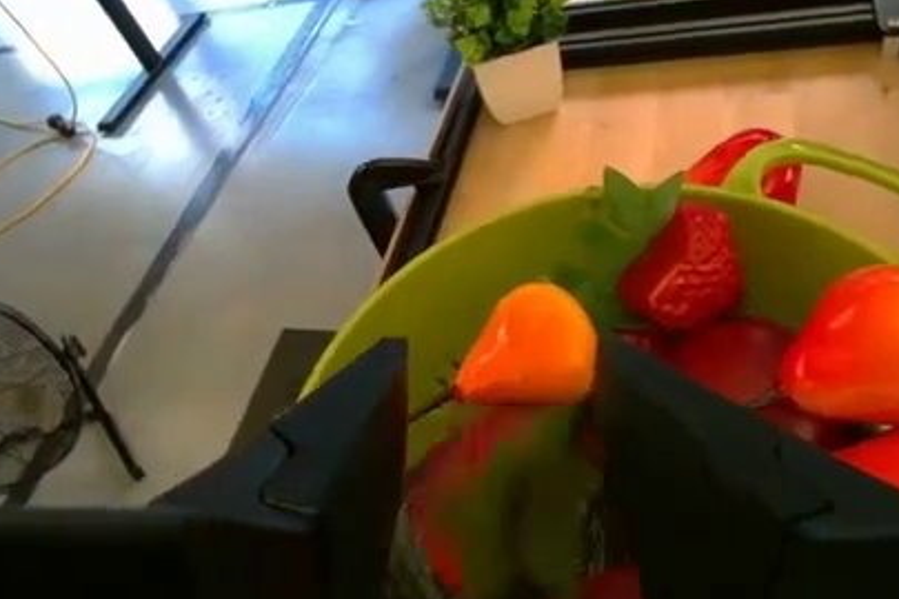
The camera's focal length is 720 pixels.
If you faced the camera, which of your ears, left or right, would be nearer to the small red strawberry-like fruit seen at 680,282?
=> left
Suppose the image is mirrored across its horizontal midline. Is the small red strawberry-like fruit seen at 680,282 then right or left of centre?
=> right
